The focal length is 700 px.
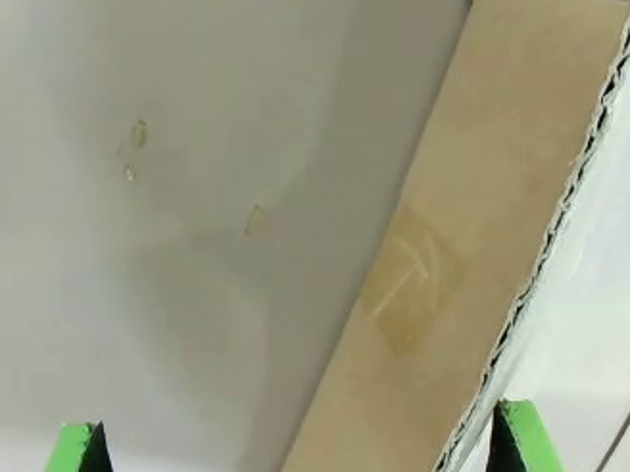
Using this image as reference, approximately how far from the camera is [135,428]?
0.251 m

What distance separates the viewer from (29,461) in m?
0.246

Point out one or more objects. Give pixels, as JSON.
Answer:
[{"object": "box", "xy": [456, 271]}]

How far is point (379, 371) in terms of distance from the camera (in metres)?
0.216

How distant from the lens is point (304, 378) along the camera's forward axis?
26.8cm

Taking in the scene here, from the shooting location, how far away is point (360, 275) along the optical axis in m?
0.259

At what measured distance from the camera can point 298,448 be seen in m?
0.264

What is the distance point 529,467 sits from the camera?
0.391 feet
